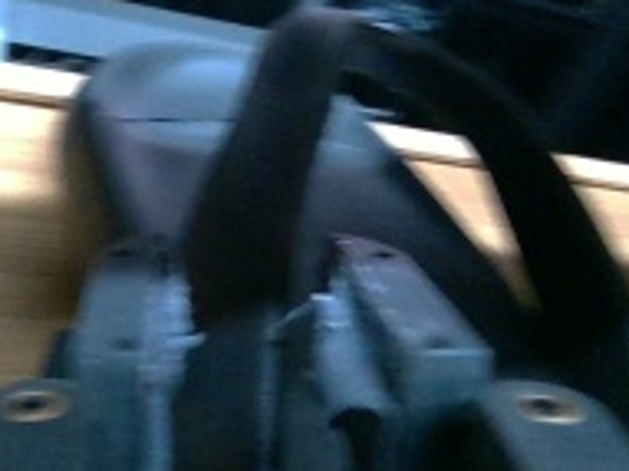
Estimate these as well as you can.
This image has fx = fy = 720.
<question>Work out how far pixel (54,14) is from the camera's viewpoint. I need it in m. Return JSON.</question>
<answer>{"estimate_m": 1.597}</answer>
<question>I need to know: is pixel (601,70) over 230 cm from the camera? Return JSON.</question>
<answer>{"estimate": false}</answer>
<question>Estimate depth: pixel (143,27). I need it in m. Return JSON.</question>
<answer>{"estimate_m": 1.716}</answer>
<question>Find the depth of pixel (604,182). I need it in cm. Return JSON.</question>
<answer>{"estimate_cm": 37.5}</answer>
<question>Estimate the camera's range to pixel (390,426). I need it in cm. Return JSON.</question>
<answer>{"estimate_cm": 8.2}</answer>
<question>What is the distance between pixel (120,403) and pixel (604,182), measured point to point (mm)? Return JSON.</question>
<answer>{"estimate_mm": 341}</answer>
